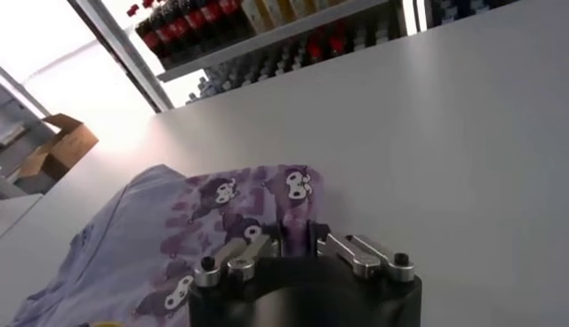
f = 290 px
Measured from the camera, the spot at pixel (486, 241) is 7 in away.
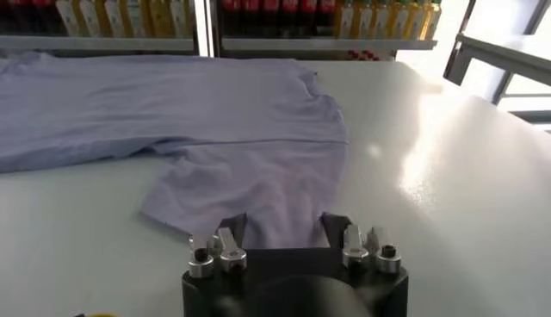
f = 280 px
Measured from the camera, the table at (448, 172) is 11 in away.
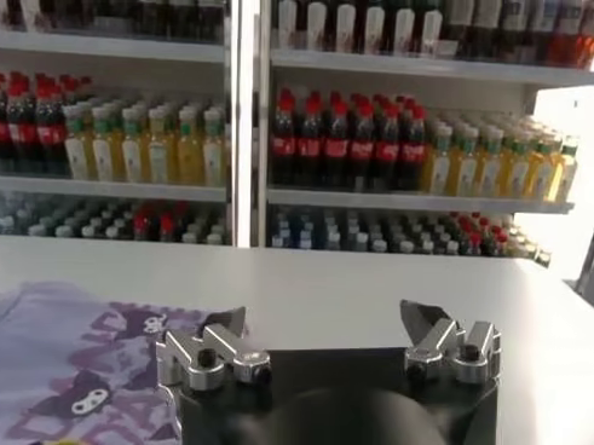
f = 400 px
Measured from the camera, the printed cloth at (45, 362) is 14 in away.
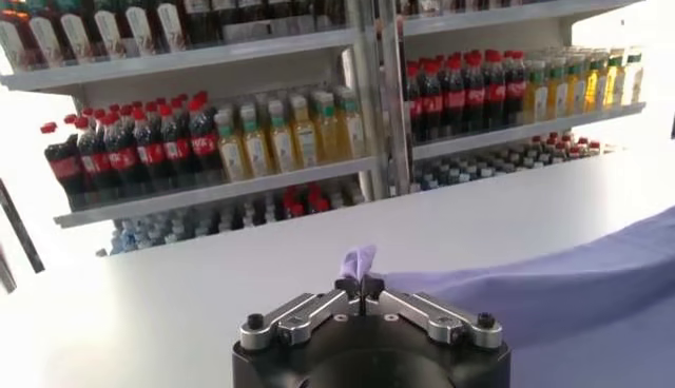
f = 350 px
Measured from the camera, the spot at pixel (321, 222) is 19 in away.
